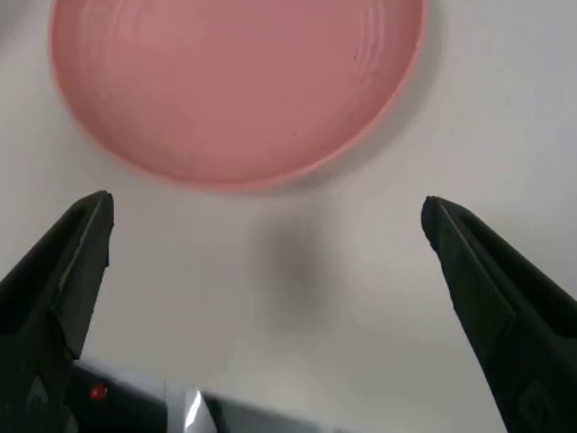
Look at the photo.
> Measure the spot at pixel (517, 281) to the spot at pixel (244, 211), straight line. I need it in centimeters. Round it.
It comes to 13 cm.
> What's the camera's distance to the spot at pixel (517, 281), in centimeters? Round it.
9 cm from the camera.
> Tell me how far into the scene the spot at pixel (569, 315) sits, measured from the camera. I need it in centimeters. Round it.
About 9 cm from the camera.
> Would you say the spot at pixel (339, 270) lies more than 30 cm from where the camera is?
nope
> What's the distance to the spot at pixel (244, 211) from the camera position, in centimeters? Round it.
Looks like 21 cm.
